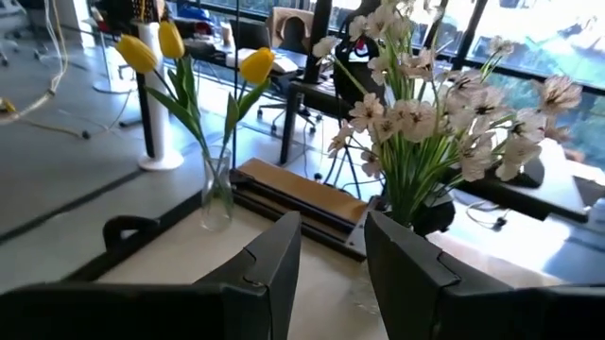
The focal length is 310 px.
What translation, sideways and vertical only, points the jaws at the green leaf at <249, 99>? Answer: Left: 8.7 cm, then up: 0.8 cm.
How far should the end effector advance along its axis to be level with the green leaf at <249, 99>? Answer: About 32.0 cm.
